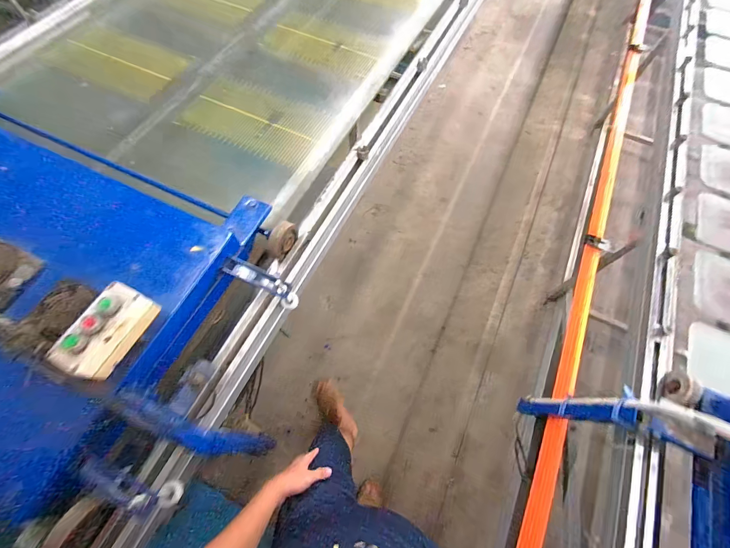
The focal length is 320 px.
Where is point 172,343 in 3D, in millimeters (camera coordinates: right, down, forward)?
(-412, 150, 681)

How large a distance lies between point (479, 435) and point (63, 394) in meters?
1.32

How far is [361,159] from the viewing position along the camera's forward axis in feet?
3.08

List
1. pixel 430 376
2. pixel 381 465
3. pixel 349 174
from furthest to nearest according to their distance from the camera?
pixel 430 376, pixel 381 465, pixel 349 174

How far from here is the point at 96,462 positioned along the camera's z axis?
59.9cm

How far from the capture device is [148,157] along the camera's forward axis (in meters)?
0.96

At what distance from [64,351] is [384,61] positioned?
1.28m

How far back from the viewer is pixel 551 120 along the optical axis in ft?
7.47

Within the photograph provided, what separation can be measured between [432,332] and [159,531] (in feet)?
3.84

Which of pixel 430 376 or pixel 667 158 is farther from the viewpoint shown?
pixel 430 376

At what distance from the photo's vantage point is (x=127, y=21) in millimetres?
1210

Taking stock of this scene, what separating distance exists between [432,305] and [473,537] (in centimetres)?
90.3

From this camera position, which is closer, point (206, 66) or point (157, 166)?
point (157, 166)

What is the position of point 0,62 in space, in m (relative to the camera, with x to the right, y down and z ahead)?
(-1.192, -0.691, 1.039)

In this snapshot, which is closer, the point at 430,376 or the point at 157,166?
the point at 157,166

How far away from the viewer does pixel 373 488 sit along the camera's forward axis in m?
1.21

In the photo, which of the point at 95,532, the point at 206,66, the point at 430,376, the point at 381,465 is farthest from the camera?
the point at 430,376

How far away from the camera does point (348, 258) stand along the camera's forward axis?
1.63m

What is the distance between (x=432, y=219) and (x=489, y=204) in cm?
34.5

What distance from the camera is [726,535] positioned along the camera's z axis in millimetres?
526

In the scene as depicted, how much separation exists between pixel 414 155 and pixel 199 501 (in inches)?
74.89

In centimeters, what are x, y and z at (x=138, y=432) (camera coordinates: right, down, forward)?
(-45.9, 32.1, 64.3)

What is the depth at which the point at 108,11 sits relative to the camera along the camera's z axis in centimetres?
116.7
